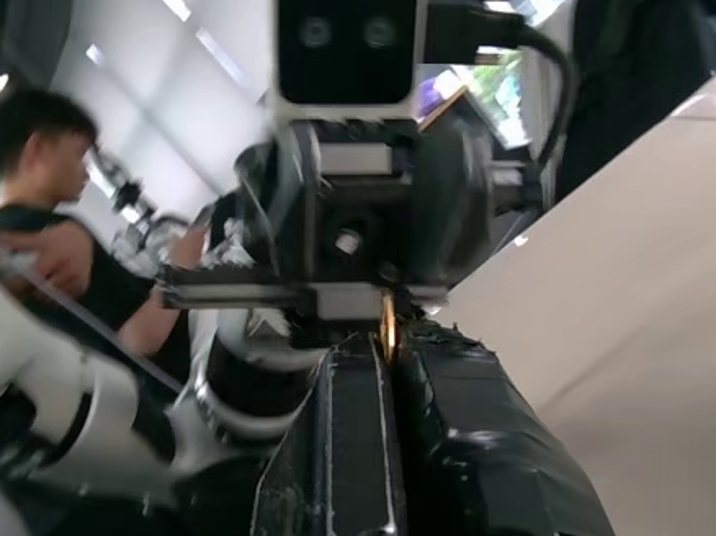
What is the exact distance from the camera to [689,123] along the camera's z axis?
1.886ft

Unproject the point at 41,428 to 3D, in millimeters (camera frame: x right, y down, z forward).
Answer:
(-159, 81, 311)

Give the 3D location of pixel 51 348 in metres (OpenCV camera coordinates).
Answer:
(-0.161, 0.042, 0.326)

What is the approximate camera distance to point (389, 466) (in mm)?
62

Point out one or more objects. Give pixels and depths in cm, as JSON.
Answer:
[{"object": "coin", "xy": [388, 326], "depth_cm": 9.6}]

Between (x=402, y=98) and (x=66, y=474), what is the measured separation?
264mm

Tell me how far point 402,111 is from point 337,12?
0.110 ft

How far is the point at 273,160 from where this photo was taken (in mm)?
172

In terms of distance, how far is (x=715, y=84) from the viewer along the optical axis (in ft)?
1.97

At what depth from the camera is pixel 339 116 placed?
192 millimetres

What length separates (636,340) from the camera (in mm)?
366

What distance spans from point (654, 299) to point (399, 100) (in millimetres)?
262

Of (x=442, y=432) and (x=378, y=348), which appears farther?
(x=378, y=348)

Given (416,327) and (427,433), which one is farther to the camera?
(416,327)

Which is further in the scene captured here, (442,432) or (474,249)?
(474,249)

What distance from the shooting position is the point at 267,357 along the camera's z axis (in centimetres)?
30.3

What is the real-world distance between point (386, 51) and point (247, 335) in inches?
6.21

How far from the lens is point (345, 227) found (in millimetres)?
158
